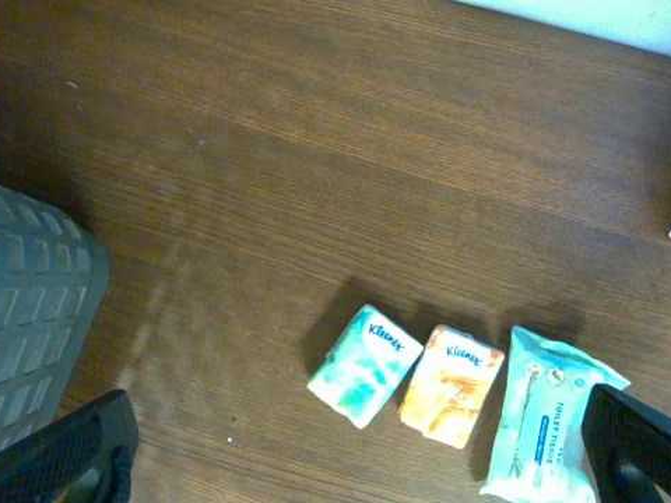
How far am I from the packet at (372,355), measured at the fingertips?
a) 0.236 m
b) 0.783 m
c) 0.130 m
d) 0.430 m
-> a
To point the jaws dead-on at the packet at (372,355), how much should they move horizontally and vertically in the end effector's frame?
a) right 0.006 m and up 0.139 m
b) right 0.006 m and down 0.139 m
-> b
